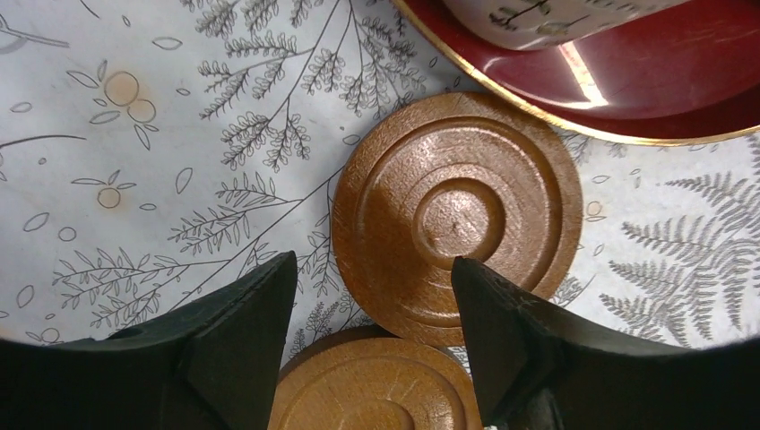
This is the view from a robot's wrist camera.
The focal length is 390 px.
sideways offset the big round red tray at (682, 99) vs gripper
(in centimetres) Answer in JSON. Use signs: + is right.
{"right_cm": 13.5}
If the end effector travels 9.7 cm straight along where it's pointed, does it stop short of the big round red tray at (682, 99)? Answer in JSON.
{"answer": false}
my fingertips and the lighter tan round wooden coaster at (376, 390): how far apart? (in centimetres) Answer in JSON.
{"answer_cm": 6.6}
